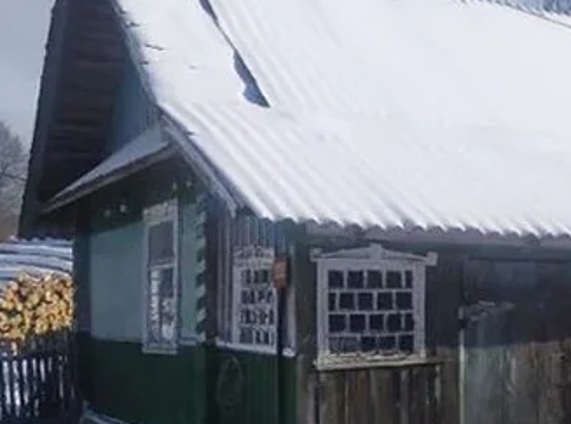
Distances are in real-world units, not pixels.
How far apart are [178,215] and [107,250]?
322 cm

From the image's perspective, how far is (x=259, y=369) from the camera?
31.1ft

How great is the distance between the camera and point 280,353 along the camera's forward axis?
894 cm

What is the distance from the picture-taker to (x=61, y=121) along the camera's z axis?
45.3 feet

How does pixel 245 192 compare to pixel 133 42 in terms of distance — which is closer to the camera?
pixel 245 192

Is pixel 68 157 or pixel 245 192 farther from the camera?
pixel 68 157

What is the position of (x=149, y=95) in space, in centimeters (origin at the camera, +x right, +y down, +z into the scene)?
(-122, -105, 1008)

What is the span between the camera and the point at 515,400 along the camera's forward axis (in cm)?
971

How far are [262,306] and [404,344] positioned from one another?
1.29 m

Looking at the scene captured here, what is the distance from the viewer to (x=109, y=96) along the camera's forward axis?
45.1 feet

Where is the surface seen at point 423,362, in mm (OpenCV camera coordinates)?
(1200, 1310, 9218)

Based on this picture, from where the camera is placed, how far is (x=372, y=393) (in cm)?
896

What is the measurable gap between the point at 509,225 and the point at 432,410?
70.1 inches

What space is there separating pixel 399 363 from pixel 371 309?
0.54 meters

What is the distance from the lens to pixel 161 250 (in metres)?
12.2

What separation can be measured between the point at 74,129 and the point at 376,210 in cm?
665

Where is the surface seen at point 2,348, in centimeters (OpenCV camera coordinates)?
(-383, 188, 1507)

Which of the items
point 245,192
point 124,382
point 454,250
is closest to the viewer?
point 245,192

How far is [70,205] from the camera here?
593 inches

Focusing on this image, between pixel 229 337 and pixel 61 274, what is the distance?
1254 centimetres

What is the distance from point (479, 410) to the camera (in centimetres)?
955

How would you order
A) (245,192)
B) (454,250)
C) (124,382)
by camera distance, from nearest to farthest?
(245,192), (454,250), (124,382)
